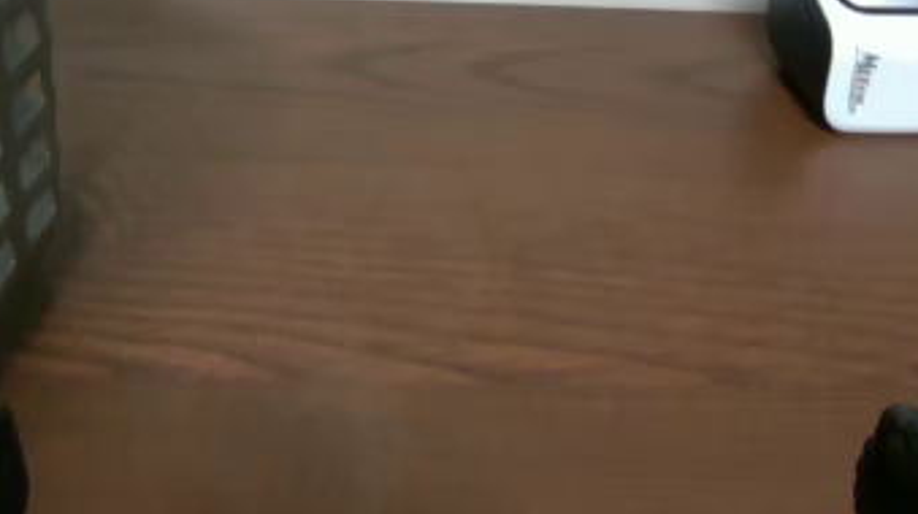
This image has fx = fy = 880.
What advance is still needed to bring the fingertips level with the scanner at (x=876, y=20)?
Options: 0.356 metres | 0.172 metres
0.356 metres
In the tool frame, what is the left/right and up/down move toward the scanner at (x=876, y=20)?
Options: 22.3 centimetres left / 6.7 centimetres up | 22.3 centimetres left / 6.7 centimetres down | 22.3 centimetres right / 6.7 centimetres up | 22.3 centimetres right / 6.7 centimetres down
22.3 centimetres right / 6.7 centimetres down
